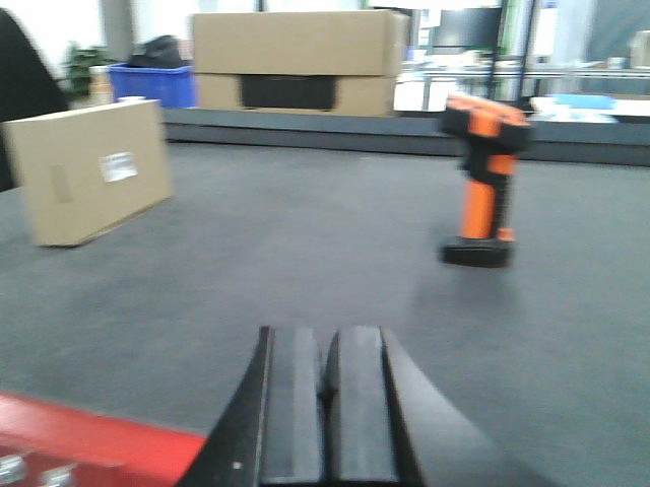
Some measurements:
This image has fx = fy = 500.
When you look at this picture and think about how far things are from the camera, which would you say is nearer, the surface at x=300, y=303 or the surface at x=117, y=260?
The surface at x=300, y=303 is the nearer one.

How far does the camera sit from the surface at x=432, y=316? A rough figure will do.
Maybe 459 mm.

Tell me the distance from the camera to the surface at x=332, y=232. A rough figure will do.
Maybe 661 mm.

